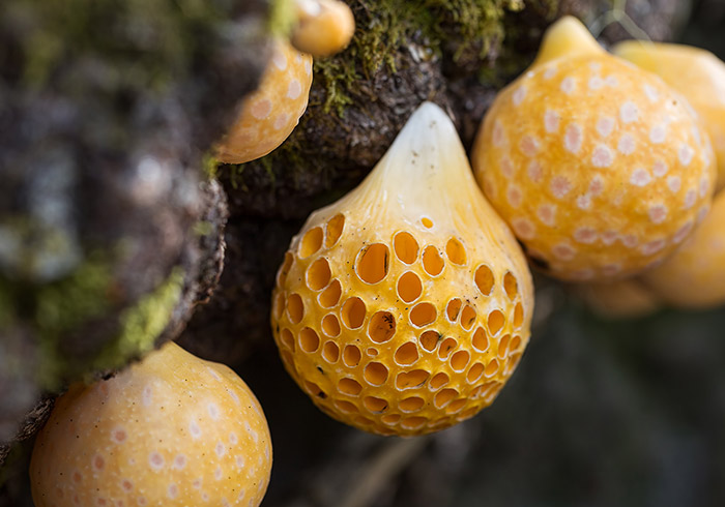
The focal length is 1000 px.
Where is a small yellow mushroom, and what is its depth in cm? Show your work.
Pixel: (405, 293)
Endpoints: (377, 433), (442, 113)
Size in pixels = √((442 − 377)² + (433 − 113)²) = 327 px
True size ≈ 3.5 cm
Depth = focal length × true size / size in pixels = 1000 × 3.5 / 327 = 10.7 cm
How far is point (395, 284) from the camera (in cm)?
10.3
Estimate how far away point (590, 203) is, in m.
0.111
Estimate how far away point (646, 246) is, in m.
0.116
